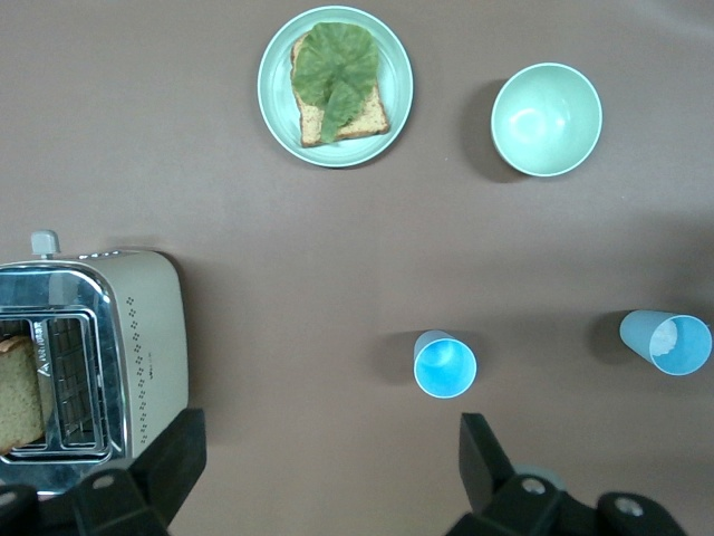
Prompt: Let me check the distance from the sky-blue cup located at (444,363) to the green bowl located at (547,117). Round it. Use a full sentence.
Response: The estimated distance from the green bowl located at (547,117) to the sky-blue cup located at (444,363) is 0.35 metres.

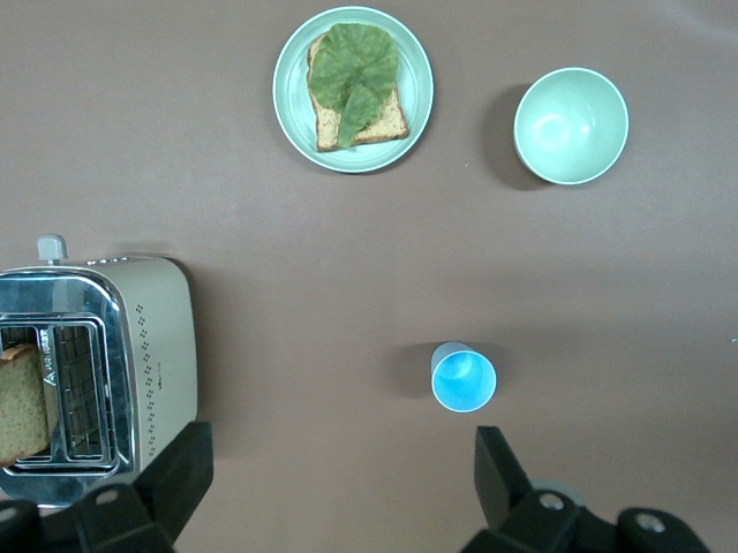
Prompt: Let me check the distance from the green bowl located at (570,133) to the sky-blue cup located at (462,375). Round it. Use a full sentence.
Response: The estimated distance from the sky-blue cup located at (462,375) to the green bowl located at (570,133) is 0.34 metres.

